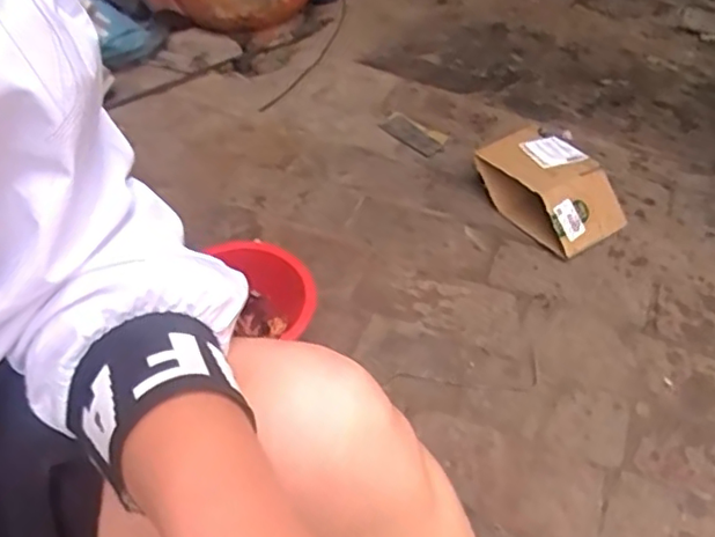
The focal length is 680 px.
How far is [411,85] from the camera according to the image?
140.3 cm

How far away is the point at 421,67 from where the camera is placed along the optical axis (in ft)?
4.764

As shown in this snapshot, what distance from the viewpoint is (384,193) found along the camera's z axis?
3.824ft

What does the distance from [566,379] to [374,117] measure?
66.6 cm

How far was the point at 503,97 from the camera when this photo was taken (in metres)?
1.353

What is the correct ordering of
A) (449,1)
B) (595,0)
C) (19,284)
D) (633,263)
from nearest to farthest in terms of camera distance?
(19,284) → (633,263) → (595,0) → (449,1)

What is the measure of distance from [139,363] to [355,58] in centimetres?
129.6

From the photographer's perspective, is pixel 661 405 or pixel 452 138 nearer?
pixel 661 405

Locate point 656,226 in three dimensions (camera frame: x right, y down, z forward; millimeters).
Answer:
(485, -68, 1094)

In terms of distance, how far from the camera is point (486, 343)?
0.936 meters

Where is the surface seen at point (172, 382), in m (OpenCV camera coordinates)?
(-0.075, 0.046, 0.274)

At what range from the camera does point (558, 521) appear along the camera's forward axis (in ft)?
2.428

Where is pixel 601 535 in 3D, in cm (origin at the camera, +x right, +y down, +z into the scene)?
(26.7, 29.2, 73.9)

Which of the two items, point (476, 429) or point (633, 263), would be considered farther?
point (633, 263)

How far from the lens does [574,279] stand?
1022 mm

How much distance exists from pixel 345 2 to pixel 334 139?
1.736ft

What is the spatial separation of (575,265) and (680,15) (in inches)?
28.02

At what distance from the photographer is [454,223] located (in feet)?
3.650

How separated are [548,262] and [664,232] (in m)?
0.204

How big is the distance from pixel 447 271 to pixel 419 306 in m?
0.084

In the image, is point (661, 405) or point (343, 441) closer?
point (343, 441)

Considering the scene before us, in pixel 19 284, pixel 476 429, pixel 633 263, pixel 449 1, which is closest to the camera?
pixel 19 284

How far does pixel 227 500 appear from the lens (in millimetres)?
231
